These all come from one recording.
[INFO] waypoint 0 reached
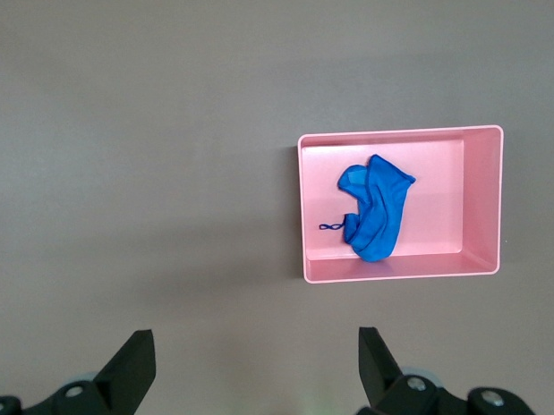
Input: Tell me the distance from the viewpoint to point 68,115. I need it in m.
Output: roughly 0.639m
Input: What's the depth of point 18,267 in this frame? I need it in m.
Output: roughly 0.677m
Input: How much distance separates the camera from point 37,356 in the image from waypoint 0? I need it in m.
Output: roughly 0.700m
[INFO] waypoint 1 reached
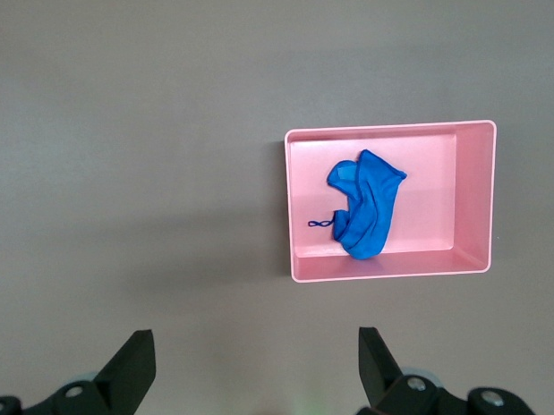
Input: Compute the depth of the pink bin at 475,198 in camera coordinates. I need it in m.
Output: roughly 0.571m
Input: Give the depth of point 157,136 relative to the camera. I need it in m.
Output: roughly 0.616m
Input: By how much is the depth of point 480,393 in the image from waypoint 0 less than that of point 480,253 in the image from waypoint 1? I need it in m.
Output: 0.468m
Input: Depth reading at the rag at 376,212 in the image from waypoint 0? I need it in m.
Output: roughly 0.621m
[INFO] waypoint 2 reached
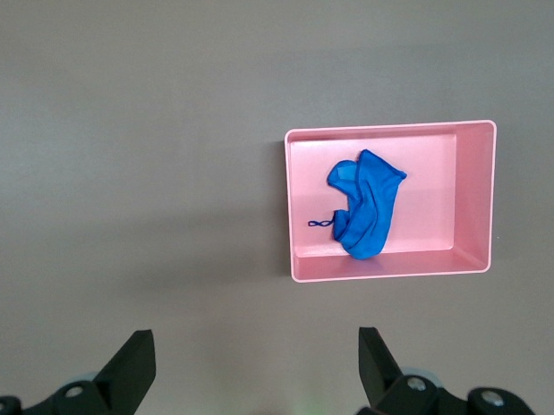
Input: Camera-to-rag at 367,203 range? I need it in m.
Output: roughly 0.604m
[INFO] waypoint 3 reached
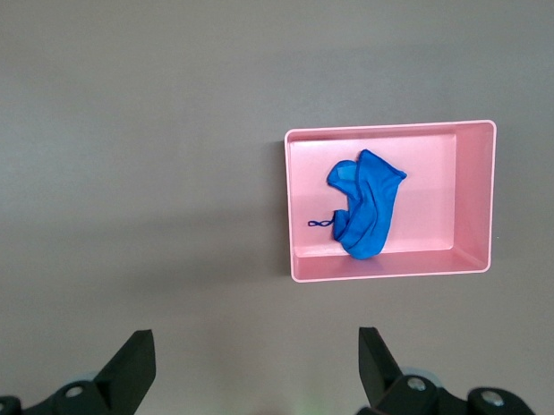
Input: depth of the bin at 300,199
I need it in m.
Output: roughly 0.631m
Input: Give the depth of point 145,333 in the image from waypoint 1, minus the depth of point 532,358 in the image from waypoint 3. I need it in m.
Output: -0.524m
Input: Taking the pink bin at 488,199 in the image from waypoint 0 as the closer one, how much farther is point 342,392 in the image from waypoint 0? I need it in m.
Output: roughly 0.120m
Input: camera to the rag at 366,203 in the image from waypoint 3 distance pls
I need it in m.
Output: roughly 0.604m
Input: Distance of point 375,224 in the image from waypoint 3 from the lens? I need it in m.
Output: roughly 0.607m
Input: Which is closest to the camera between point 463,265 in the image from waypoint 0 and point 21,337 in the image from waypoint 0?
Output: point 463,265 in the image from waypoint 0
